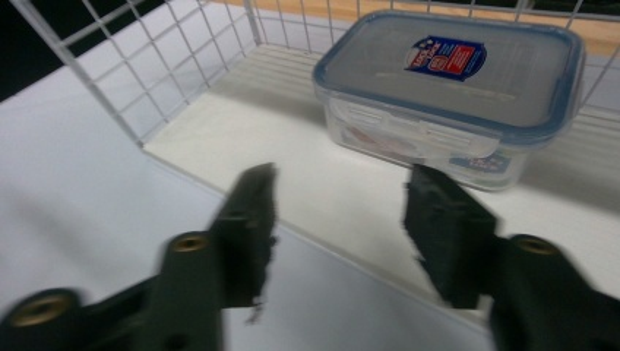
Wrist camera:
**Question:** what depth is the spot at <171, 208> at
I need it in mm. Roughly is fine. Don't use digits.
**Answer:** two hundred twenty millimetres

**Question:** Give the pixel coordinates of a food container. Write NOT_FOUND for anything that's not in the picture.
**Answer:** <449, 91>

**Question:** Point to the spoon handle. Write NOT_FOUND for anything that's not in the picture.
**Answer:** NOT_FOUND

